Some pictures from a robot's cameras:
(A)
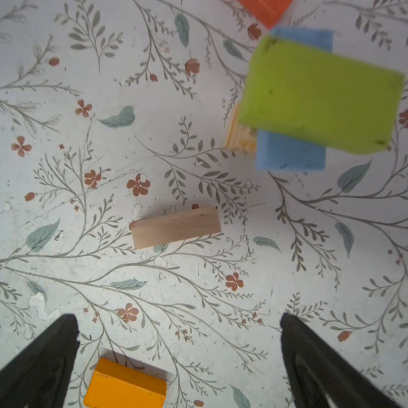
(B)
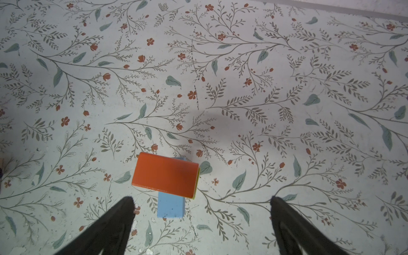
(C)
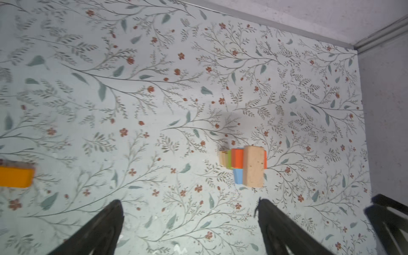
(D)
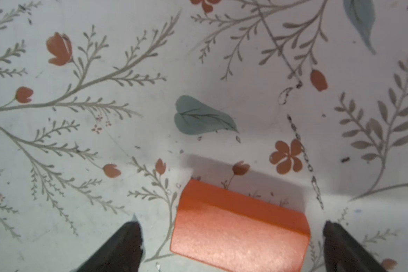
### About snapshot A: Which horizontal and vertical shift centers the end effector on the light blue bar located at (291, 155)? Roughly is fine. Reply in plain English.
Needs 5 cm right and 6 cm up to point at the light blue bar located at (291, 155).

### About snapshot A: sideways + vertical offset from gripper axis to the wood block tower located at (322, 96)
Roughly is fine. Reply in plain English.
Slide 6 cm right and 8 cm up.

